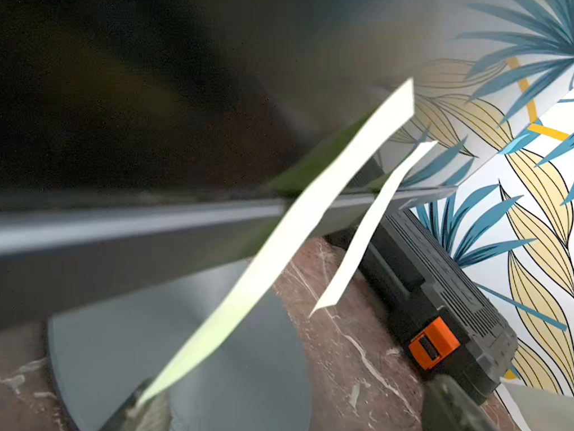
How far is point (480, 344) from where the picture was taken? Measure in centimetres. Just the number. 46
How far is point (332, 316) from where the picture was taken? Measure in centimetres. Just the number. 44
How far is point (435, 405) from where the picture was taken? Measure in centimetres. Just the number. 9
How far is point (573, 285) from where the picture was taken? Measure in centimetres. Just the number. 61
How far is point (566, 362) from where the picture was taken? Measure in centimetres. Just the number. 62
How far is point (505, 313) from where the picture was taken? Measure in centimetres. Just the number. 67
